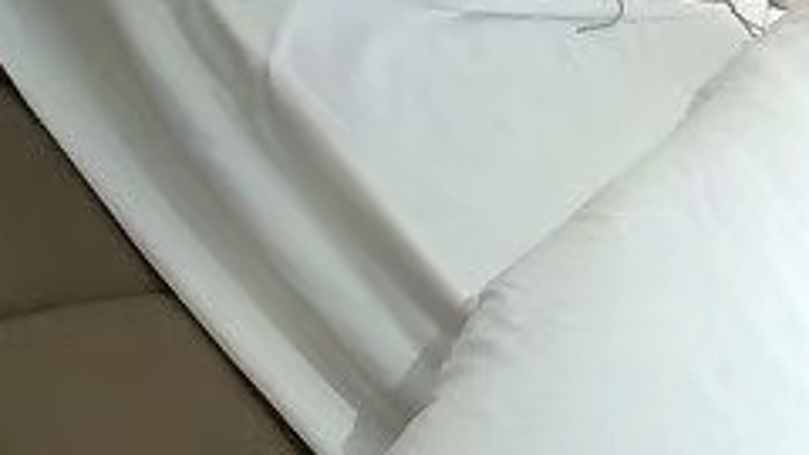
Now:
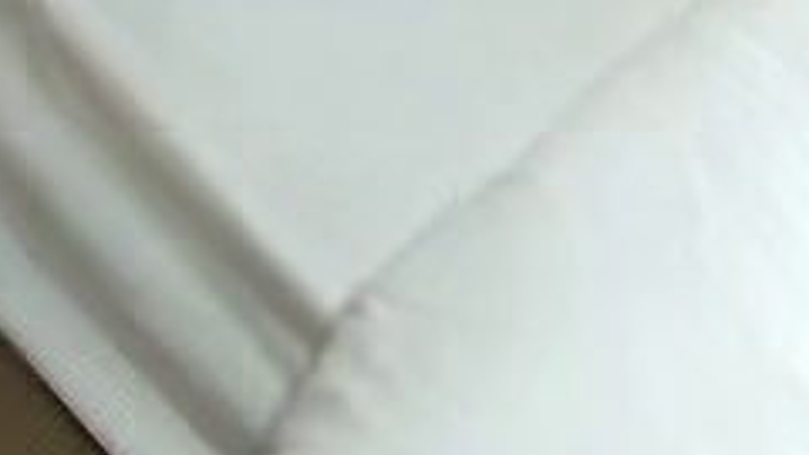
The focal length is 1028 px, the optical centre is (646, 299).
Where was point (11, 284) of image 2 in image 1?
[205, 270]
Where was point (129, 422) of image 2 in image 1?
[291, 375]
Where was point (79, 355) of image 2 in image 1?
[255, 325]
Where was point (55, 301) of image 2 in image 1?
[240, 284]
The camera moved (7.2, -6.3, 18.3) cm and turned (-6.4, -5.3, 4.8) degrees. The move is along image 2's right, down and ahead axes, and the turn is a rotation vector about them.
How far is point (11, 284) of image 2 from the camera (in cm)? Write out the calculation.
In image 1: (205, 270)
Lens distortion: small
Corrected for the turn = (205, 270) rotated by (6.4, 5.3, -4.8) degrees = (305, 190)
Disparity in x = 305 - 11 = 294 px
Pixels from centre = 305 - 646 = -341 px
Depth = (focal length * move right - pixels from centre * move ahead) / disparity = (1028 * 7.2 - (-341) * 18.3) / 294 = (7401.6 - (-6240.3)) / 294 = 13641.9 / 294 = 46.4 cm
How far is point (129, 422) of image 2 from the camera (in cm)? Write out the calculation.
In image 1: (291, 375)
Lens distortion: small
Corrected for the turn = (291, 375) rotated by (6.4, 5.3, -4.8) degrees = (398, 284)
Disparity in x = 398 - 129 = 269 px
Pixels from centre = 398 - 646 = -248 px
Depth = (focal length * move right - pixels from centre * move ahead) / disparity = (1028 * 7.2 - (-248) * 18.3) / 269 = (7401.6 - (-4538.4)) / 269 = 11940 / 269 = 44.4 cm
